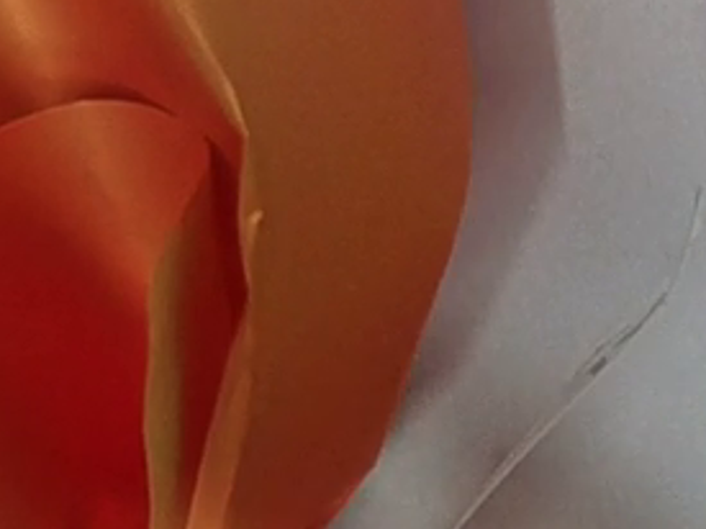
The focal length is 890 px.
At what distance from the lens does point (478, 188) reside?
0.14 meters

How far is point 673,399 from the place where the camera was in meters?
0.12

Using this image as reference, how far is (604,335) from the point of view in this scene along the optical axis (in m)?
0.12

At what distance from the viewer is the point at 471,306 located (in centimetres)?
13.8

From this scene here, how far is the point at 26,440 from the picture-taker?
0.13m

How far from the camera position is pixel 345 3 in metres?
0.10

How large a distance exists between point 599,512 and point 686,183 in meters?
0.05

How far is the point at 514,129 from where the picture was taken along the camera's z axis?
0.435 ft

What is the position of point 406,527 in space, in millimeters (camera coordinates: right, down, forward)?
(10, 47, 154)

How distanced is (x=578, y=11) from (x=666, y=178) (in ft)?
0.09

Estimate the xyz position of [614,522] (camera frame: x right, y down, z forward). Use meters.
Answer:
(0.039, 0.039, 0.125)

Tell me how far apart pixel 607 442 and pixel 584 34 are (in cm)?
6.0

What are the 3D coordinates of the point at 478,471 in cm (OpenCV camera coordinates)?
(2.0, 3.3, 14.0)

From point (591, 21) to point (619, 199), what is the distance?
2.6cm

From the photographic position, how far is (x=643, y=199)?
120 millimetres

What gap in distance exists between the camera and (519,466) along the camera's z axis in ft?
0.44
